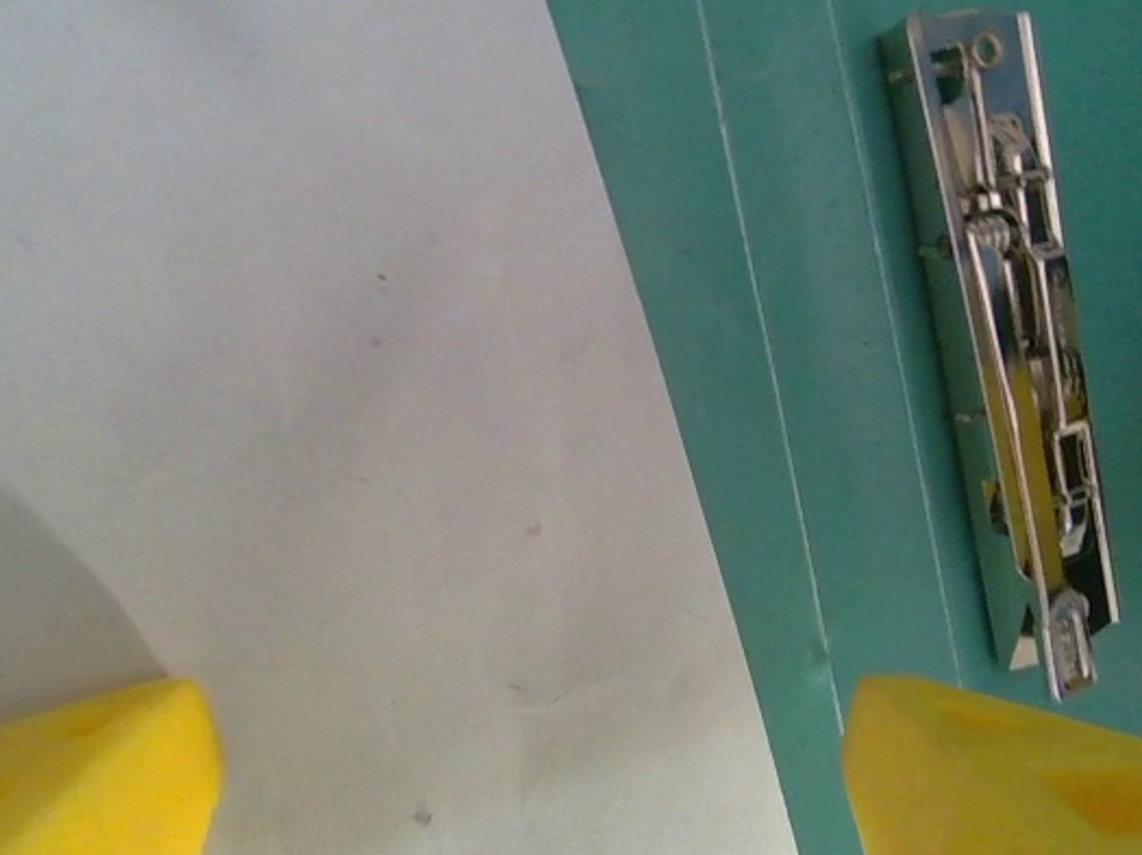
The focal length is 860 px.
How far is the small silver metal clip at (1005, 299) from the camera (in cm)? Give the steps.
Actual size ~ 10.4 cm
Opposite edges: (953, 14), (1077, 687)
Size in pixels = sqrt((1077 - 953)**2 + (687 - 14)**2) = 684 px
Distance from the camera = focal length * actual size / size in pixels = 860 * 10.4 / 684 = 13.1 cm
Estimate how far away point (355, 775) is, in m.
0.099
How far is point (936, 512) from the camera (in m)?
0.126
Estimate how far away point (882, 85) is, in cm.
12.1
